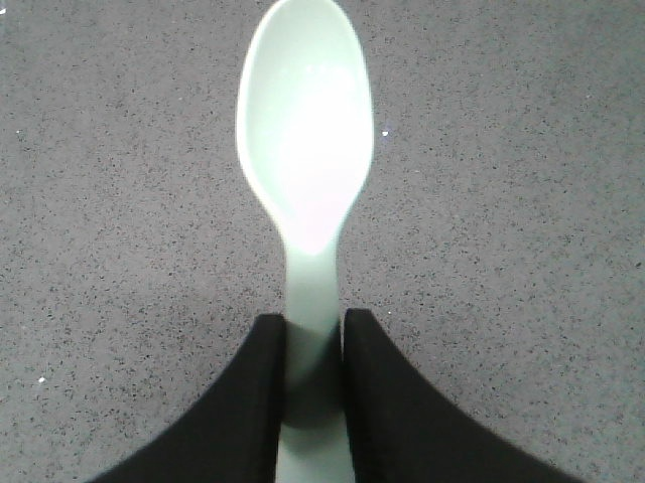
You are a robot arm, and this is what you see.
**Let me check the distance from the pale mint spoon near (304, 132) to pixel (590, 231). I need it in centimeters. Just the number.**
43.5

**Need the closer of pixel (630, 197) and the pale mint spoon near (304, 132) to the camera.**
pale mint spoon near (304, 132)

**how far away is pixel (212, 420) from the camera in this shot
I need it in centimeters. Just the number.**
7.4

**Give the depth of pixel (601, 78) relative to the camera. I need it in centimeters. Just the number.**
55.4

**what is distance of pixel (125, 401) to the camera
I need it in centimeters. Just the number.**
38.7

